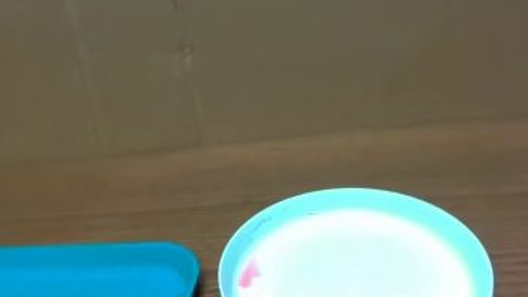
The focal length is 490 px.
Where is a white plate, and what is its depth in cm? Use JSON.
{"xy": [355, 269], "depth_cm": 36.5}
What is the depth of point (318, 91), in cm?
58.9
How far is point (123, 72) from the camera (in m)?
0.633
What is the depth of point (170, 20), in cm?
59.0
